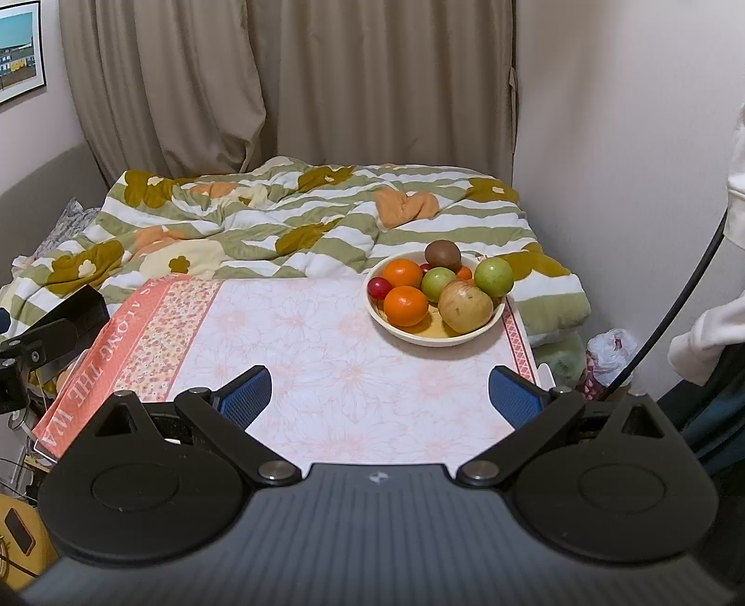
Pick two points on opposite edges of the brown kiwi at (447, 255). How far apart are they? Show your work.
Physical span ≈ 5.7 cm
Edge pixels: (424, 250), (461, 258)
Span in the image = √((461 - 424)² + (258 - 250)²) = 38 px
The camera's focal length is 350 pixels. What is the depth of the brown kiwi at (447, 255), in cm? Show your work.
Distance from the camera = focal length · physical span / span in the image = 350 · 5.7 / 38 = 52.5 cm
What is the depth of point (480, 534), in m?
0.041
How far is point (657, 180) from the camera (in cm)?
57.1
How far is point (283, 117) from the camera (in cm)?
141.4
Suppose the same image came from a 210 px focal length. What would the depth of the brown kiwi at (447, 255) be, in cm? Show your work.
Distance from the camera = focal length · physical span / span in the image = 210 · 5.7 / 38 = 31.5 cm
